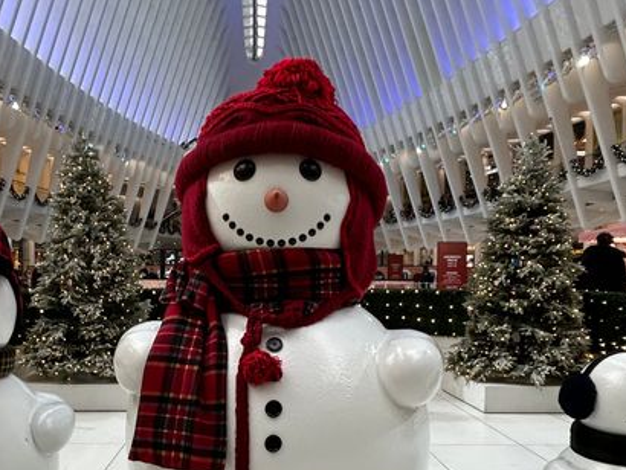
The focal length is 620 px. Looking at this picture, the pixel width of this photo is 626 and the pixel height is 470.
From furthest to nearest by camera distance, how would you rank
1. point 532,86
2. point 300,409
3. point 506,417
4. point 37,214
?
1. point 37,214
2. point 532,86
3. point 506,417
4. point 300,409

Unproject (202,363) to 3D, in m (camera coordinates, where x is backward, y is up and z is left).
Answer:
(-1.99, -0.43, 0.37)

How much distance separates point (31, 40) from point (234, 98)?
79.3 ft

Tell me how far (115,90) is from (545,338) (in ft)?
98.1

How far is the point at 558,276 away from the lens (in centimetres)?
589

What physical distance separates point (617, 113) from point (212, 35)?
89.6 ft

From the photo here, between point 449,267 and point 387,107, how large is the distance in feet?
74.7

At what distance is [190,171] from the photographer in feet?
7.42

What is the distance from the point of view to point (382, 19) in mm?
30359

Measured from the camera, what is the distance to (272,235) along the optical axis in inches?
84.7

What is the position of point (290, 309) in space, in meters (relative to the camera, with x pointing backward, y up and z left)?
(-2.06, -0.25, 0.08)

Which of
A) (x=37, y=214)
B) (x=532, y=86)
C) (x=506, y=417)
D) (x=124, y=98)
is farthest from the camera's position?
(x=124, y=98)

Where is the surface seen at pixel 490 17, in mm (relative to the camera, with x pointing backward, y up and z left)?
(-22524, 7239, -5897)

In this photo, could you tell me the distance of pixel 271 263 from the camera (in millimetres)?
2093

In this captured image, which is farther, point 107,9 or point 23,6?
point 107,9

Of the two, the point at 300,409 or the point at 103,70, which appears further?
the point at 103,70

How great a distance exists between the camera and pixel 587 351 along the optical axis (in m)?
6.07

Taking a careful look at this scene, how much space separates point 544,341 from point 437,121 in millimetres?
22797

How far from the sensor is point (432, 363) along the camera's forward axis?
2.00 m

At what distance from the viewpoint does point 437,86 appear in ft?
89.4

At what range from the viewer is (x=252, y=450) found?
74.5 inches

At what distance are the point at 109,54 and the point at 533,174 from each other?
26.5m

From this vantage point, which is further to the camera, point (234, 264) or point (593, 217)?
point (593, 217)
